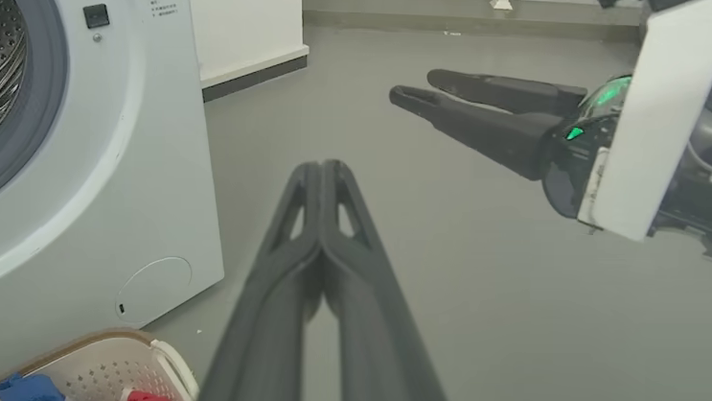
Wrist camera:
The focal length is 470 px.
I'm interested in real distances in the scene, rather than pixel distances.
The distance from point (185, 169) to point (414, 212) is 498 millimetres.
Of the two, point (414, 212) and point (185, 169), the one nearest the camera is point (185, 169).
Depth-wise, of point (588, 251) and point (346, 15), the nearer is point (588, 251).
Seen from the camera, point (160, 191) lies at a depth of 612 millimetres.
